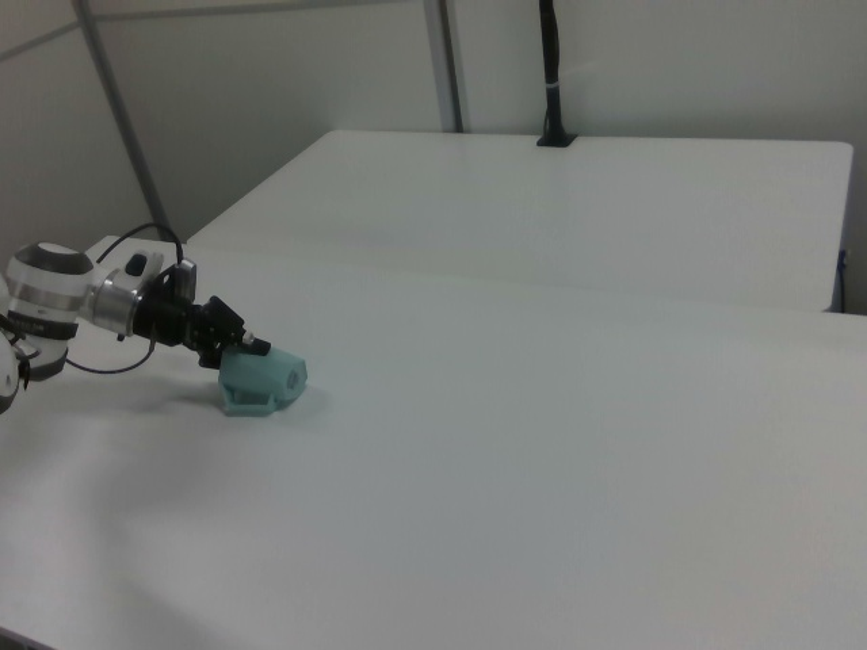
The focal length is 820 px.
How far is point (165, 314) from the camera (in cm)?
114.0
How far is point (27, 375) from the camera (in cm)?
104.0
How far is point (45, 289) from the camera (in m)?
1.040
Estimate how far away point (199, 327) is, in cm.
115.5
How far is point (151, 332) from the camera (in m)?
1.148
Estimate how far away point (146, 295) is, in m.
1.156
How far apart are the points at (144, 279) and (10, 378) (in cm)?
45.8
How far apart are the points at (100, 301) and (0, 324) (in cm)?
25.7
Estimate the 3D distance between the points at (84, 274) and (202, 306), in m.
0.155
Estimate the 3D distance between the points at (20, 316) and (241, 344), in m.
0.282
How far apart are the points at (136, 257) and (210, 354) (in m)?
0.173
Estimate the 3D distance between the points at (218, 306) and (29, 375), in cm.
25.3
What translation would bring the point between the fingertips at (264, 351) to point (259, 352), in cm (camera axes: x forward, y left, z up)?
-1.2, 0.5, -0.2
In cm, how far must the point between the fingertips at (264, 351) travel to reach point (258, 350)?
1.7
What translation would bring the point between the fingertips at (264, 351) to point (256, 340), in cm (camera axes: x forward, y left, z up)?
-1.1, 0.9, 1.6
